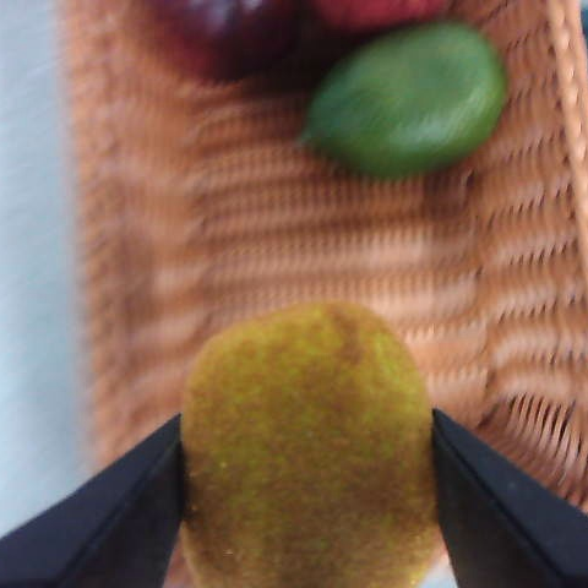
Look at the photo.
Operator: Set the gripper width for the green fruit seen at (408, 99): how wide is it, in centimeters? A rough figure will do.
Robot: Just about 6 cm.
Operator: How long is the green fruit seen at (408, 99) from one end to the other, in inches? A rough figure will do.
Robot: 3 in or so.
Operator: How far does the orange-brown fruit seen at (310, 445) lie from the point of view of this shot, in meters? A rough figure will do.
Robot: I'd estimate 0.10 m.
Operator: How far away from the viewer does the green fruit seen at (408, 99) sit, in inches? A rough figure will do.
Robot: 9 in or so.
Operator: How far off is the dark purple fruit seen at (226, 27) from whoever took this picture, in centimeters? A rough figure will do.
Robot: The dark purple fruit seen at (226, 27) sits about 22 cm away.
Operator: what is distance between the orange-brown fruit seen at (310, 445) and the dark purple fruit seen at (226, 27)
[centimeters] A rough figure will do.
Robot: ~19 cm
